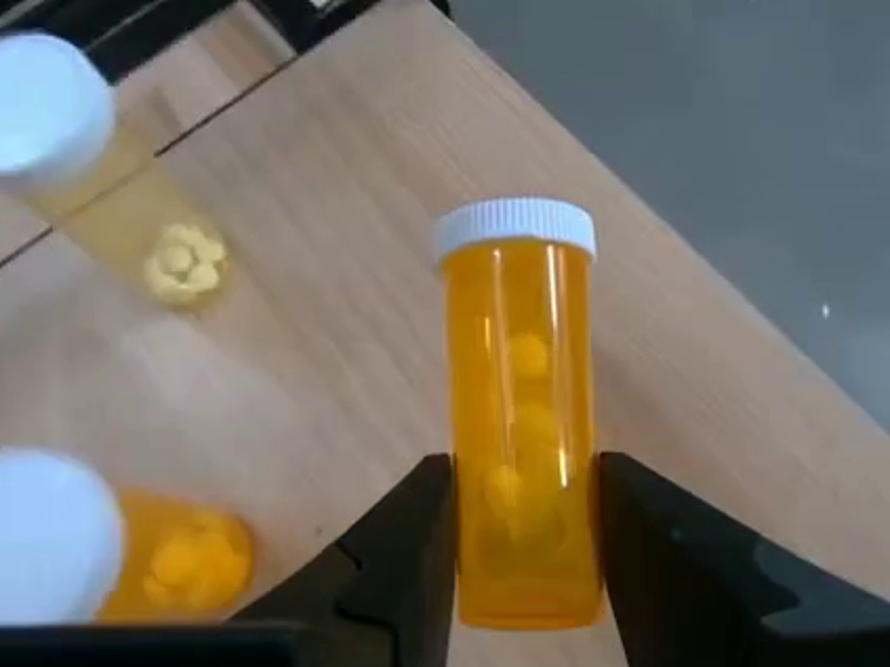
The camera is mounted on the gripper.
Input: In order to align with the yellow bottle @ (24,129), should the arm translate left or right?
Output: Left.
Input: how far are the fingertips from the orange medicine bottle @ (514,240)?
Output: 1.5 in.
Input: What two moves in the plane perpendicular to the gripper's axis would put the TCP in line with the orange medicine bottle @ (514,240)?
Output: Left 0.2 in, up 1.5 in.
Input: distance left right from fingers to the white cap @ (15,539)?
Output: Left 2.7 in.
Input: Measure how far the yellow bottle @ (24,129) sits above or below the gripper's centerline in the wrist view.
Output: Up 2.1 in.
